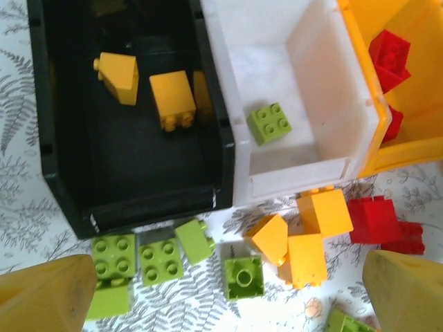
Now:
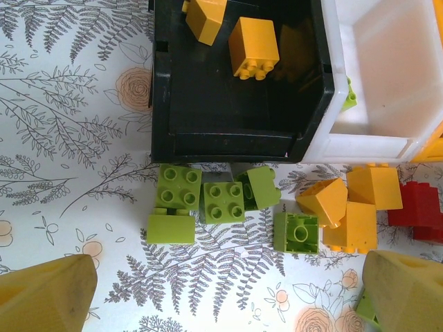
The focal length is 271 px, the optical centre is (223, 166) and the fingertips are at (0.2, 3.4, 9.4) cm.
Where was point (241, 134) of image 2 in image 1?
[158, 199]
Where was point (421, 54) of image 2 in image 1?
[341, 72]
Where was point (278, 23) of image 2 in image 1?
[190, 71]
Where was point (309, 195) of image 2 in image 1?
[250, 236]
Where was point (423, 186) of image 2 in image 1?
[375, 201]
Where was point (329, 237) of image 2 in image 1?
[281, 272]
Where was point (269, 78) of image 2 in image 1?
[197, 122]
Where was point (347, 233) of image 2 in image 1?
[292, 269]
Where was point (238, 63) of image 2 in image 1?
[159, 120]
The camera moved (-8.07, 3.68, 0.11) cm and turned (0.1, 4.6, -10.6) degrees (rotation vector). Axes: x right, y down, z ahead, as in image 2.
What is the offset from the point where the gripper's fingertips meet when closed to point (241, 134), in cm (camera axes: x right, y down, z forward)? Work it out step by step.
Same point in image 1: (158, 199)
Lens distortion: small
Corrected for the turn = (158, 199) rotated by (-0.1, -4.6, 10.6) degrees = (129, 185)
Parallax in x = 129 - 241 = -112 px
Pixels from centre = 129 - 223 = -94 px
Depth = (focal length · move right - pixels from centre · move ahead) / parallax = (271 · (-8.07) - (-94) · 0.11) / (-112) = (-2186.97 - (-10.34)) / (-112) = -2176.63 / (-112) = 19.4 cm
Right of the camera = (x - centre x) · depth / focal length = (241 - 223) · 19.4 / 271 = 1.3 cm
Down from the camera = (y - centre y) · depth / focal length = (134 - 166) · 19.4 / 271 = -2.3 cm
From the fingertips = (right, down, depth) - fingertips = (1.3, -2.3, 19.4) - (0.2, 3.4, 9.4) = (1.1, -5.7, 10.0) cm
Is that point where the fingertips would close? no
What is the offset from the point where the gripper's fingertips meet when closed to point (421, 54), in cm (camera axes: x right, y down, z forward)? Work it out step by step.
Same point in image 1: (341, 72)
Lens distortion: small
Corrected for the turn = (341, 72) rotated by (-0.1, -4.6, 10.6) degrees = (331, 96)
Parallax in x = 331 - 421 = -90 px
Pixels from centre = 331 - 223 = 108 px
Depth = (focal length · move right - pixels from centre · move ahead) / parallax = (271 · (-8.07) - 108 · 0.11) / (-90) = (-2186.97 - 11.88) / (-90) = -2198.85 / (-90) = 24.4 cm
Right of the camera ≈ 18.0 cm
Down from the camera ≈ -10.2 cm
From the fingertips = (right, down, depth) - fingertips = (18.0, -10.2, 24.4) - (0.2, 3.4, 9.4) = (17.8, -13.6, 15.0) cm
Is that point where the fingertips would close? no
